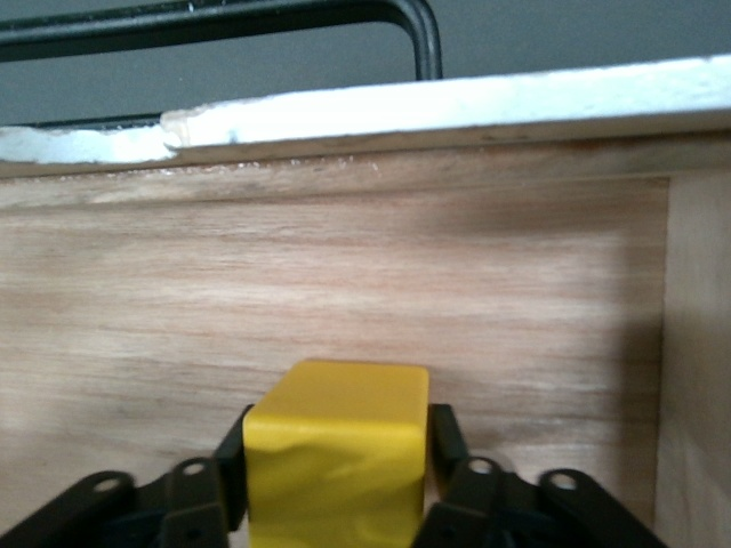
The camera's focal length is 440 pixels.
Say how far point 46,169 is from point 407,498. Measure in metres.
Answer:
0.133 metres
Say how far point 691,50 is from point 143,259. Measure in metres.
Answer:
0.279 metres
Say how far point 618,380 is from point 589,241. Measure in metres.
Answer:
0.054 metres
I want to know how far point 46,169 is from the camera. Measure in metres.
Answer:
0.118 metres
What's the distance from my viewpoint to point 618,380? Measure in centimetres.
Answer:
16.4 centimetres
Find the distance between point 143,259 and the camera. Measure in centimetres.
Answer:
17.7 centimetres
